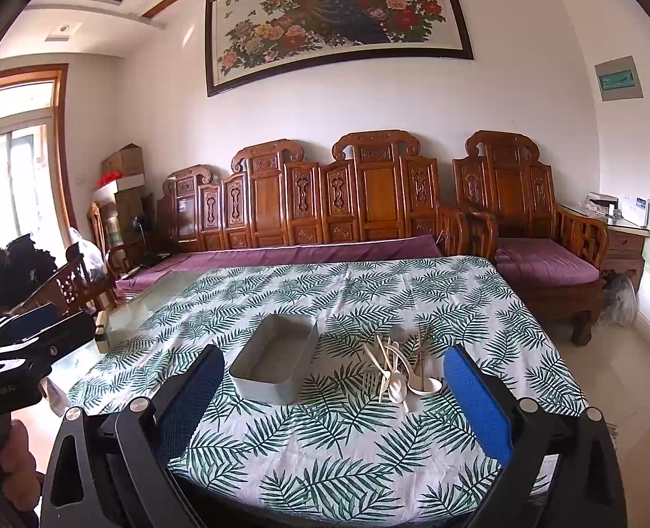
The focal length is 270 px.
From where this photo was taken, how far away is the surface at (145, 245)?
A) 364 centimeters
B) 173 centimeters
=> B
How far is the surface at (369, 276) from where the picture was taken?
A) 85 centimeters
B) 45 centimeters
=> A
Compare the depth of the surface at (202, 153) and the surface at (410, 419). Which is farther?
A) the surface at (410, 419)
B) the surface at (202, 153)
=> B
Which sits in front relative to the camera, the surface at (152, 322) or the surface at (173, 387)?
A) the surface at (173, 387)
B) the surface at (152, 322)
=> A
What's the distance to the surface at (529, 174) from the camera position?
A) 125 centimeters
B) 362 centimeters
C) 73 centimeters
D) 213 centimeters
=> A
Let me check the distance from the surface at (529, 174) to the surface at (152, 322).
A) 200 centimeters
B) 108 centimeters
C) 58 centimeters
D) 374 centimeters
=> A
